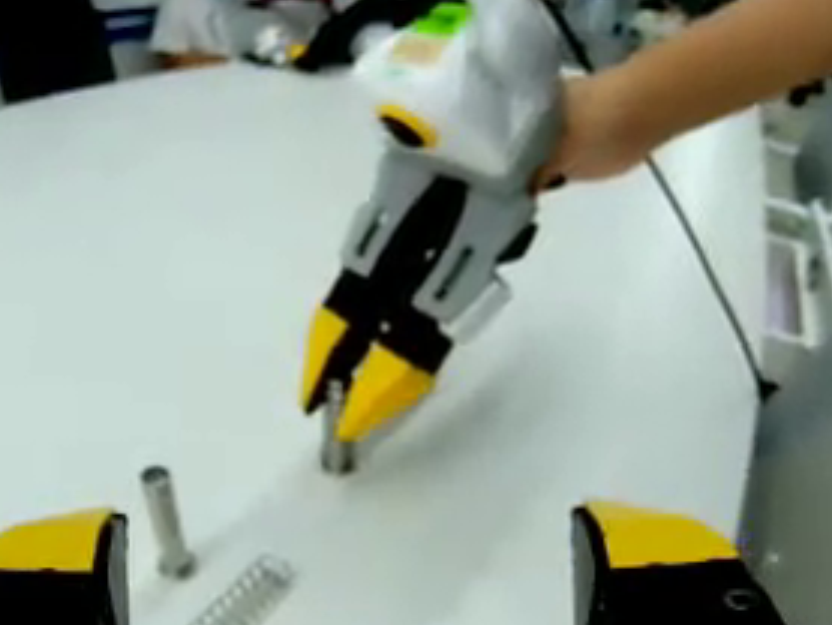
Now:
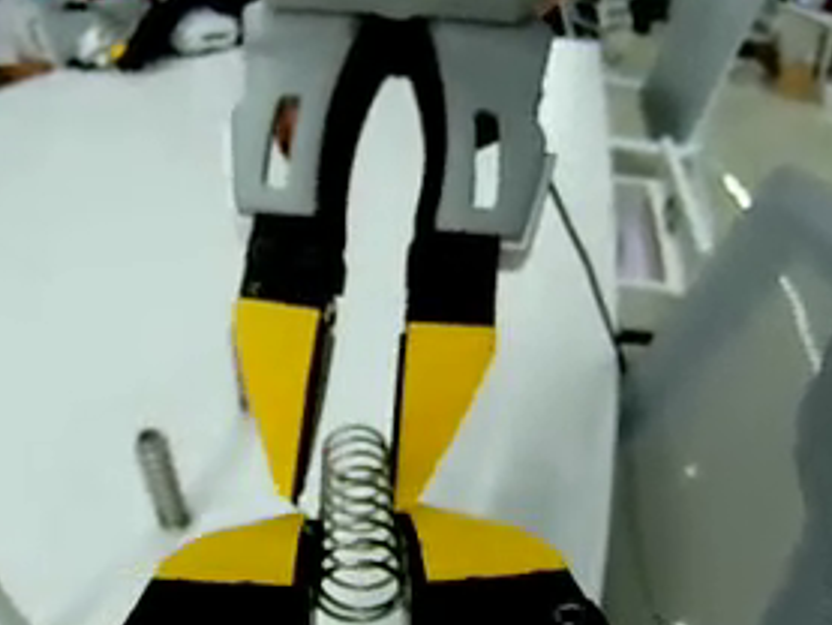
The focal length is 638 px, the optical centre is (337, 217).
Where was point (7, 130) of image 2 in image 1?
[184, 110]
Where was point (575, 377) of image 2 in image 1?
[711, 409]
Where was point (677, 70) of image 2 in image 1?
[829, 143]
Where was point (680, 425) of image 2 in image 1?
[807, 458]
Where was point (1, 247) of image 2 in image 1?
[178, 213]
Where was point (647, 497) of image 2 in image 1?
[767, 522]
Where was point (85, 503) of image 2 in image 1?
[247, 448]
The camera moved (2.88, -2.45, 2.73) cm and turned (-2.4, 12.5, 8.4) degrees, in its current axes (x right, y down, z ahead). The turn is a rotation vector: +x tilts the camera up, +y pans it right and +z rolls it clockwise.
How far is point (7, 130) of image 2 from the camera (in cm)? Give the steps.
Match in image 1: (184, 110)
Lens distortion: too large to triangulate
Estimated depth ≈ 90.8 cm
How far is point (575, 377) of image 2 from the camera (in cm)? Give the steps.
Match in image 1: (711, 409)
Lens distortion: too large to triangulate
Estimated depth ≈ 36.5 cm
